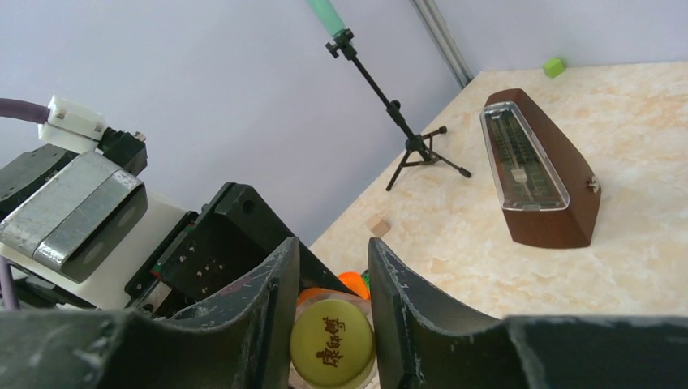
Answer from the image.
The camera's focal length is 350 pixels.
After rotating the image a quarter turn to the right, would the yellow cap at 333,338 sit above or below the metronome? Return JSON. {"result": "above"}
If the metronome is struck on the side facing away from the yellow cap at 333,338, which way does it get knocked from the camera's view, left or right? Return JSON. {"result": "left"}
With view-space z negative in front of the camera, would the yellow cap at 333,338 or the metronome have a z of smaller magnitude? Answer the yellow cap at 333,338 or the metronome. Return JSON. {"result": "the yellow cap"}
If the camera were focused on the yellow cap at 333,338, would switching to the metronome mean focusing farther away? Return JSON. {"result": "yes"}
